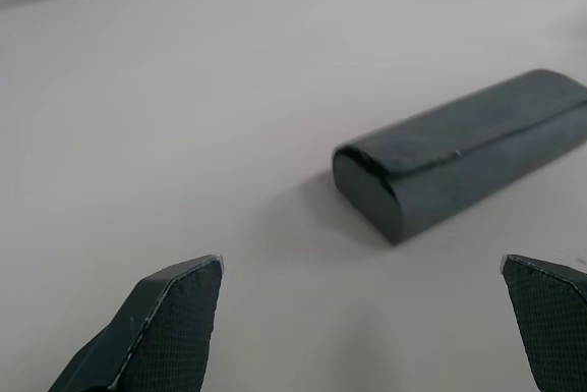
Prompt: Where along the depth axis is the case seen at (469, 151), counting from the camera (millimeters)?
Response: 191 mm

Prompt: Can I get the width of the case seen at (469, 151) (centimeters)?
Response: 5.5 cm

